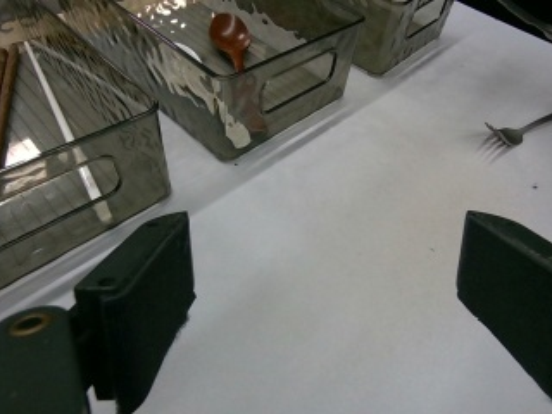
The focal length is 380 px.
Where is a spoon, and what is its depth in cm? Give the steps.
Location: (228, 33)
Endpoints: (221, 49), (246, 28)
Size in pixels = sqrt((246 - 221)^2 + (49 - 28)^2) = 33 px
Real size: about 3.3 cm
Distance = focal length * real size / size in pixels = 380 * 3.3 / 33 = 38.0 cm
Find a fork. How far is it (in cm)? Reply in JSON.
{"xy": [508, 135], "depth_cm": 35.1}
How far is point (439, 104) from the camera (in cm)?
37.5
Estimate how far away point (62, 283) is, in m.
0.219
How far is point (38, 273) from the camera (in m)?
0.221
